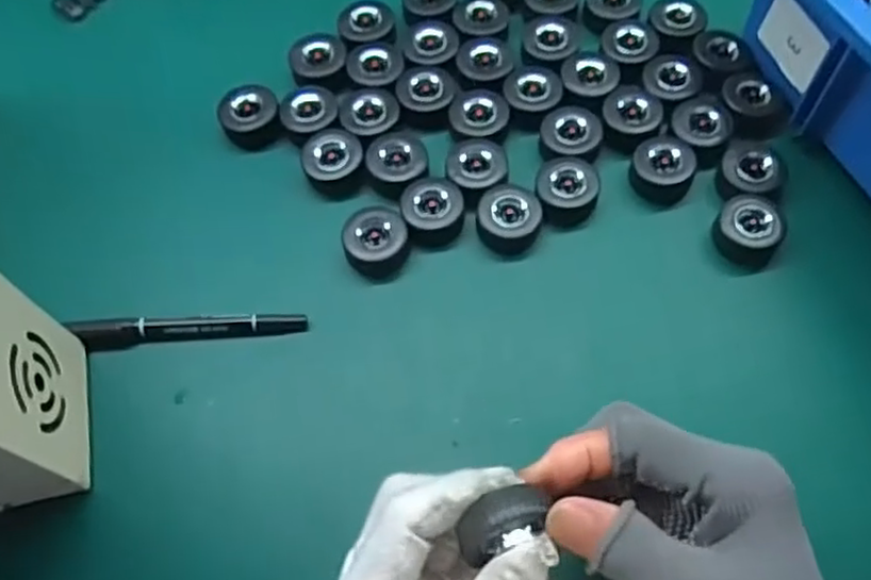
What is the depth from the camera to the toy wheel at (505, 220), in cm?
43.1
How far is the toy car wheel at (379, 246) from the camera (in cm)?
43.0
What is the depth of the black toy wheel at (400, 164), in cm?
44.8
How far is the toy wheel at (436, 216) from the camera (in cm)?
43.7
